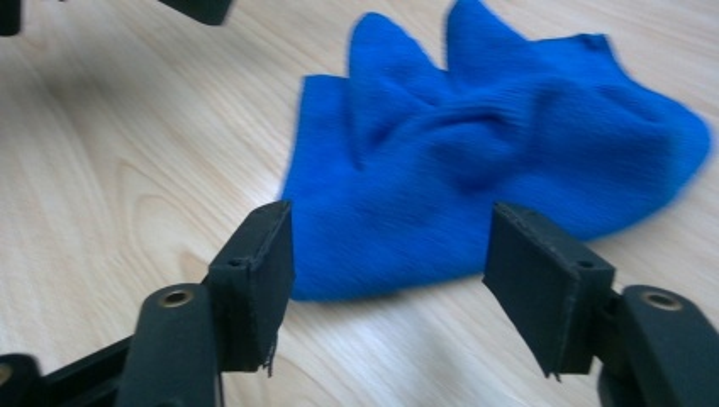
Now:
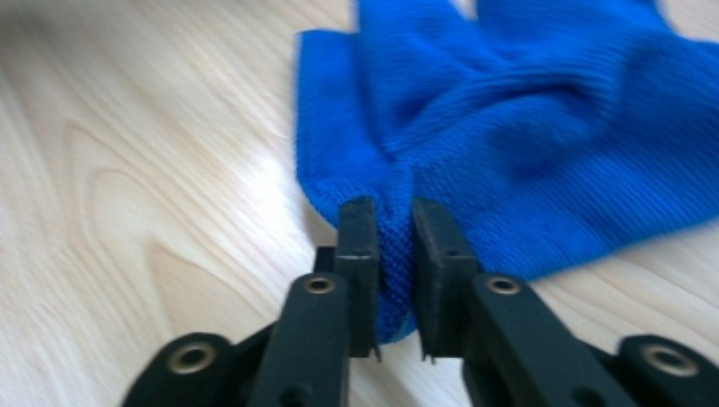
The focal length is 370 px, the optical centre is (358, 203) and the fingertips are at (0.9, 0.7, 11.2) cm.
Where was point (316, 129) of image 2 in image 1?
[307, 153]
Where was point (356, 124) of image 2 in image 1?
[341, 148]
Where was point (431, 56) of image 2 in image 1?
[398, 95]
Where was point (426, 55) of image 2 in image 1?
[394, 93]
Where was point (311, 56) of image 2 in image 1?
[310, 96]
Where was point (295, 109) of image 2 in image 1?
[294, 141]
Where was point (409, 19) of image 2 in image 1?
[385, 67]
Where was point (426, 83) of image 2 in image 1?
[393, 116]
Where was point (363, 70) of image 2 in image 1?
[349, 106]
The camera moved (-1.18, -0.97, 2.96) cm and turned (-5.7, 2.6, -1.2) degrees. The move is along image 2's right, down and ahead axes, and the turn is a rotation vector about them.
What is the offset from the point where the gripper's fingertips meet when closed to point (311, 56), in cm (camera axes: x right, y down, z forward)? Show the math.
In image 1: (310, 96)
Lens distortion: small
With the camera's turn undone = (310, 96) rotated by (5.7, -2.6, 1.2) degrees = (294, 53)
Disparity in x = 294 − 311 = -17 px
Pixels from centre = 294 − 358 = -64 px
Depth = (focal length × move right − pixels from centre × move ahead) / disparity = (370 × (-1.18) − (-64) × 2.96) / (-17) = (-436.6 − (-189.44)) / (-17) = -247.16 / (-17) = 14.5 cm
Right of the camera = (x − centre x) × depth / focal length = (311 − 358) × 14.5 / 370 = -1.8 cm
Down from the camera = (y − centre y) × depth / focal length = (56 − 203) × 14.5 / 370 = -5.8 cm
Offset = (right, down, depth) − fingertips = (-1.8, -5.8, 14.5) − (0.9, 0.7, 11.2) = (-2.7, -6.5, 3.3) cm
If I closed now, would that point be between the fingertips? no
